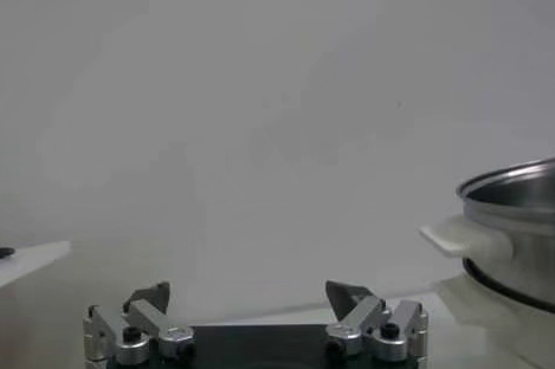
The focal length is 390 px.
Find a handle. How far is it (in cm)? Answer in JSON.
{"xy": [463, 238], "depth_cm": 31.3}
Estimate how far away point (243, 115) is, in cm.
66.7
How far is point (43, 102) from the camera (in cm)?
71.3
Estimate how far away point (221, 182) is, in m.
0.686
